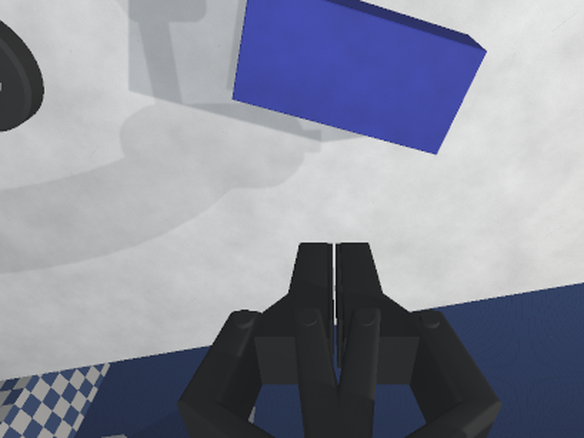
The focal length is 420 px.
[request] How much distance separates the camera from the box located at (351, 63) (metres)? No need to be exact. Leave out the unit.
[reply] 0.27
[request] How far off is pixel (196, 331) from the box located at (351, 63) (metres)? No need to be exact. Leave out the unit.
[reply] 0.37
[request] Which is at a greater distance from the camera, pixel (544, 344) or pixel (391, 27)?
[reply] pixel (544, 344)
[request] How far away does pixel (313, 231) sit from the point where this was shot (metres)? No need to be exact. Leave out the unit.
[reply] 0.41
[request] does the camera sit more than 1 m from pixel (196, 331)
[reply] No
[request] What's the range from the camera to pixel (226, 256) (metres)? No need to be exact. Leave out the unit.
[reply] 0.43
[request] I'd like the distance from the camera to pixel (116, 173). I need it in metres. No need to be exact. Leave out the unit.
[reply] 0.39
